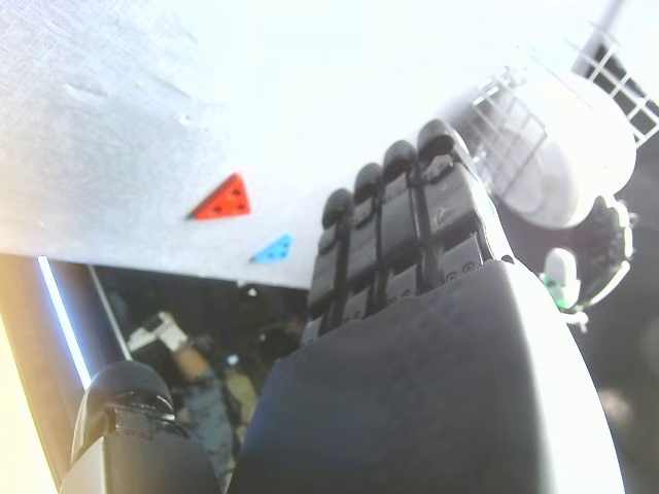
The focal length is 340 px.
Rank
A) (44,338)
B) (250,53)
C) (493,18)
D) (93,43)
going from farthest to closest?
(44,338)
(493,18)
(250,53)
(93,43)

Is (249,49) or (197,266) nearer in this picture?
(249,49)

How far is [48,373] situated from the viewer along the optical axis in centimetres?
39.8

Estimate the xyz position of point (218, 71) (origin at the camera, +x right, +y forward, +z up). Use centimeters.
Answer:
(-7.8, 19.5, 11.1)

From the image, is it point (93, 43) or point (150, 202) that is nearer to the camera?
point (93, 43)

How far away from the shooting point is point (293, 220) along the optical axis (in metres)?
0.383

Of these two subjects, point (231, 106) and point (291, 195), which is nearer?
point (231, 106)

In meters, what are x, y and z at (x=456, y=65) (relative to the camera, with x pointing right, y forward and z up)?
(0.099, 0.324, 0.189)

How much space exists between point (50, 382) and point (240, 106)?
0.413m

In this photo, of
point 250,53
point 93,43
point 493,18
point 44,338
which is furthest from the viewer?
point 44,338

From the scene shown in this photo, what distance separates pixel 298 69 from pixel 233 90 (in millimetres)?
46

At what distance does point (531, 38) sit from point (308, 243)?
1.136 ft

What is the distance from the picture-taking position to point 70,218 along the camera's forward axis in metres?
0.214

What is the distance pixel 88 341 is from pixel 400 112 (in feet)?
1.670

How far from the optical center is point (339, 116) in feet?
0.944

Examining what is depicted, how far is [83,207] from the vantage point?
213 mm

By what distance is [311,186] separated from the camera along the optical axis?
34.8cm

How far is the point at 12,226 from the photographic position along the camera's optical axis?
19.4 cm

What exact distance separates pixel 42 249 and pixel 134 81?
133 mm

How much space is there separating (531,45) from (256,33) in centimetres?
33.4

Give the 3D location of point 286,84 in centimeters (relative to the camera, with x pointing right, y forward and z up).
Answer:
(-4.5, 23.1, 12.1)

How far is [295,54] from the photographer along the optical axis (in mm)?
215

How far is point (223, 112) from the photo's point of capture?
0.219 meters
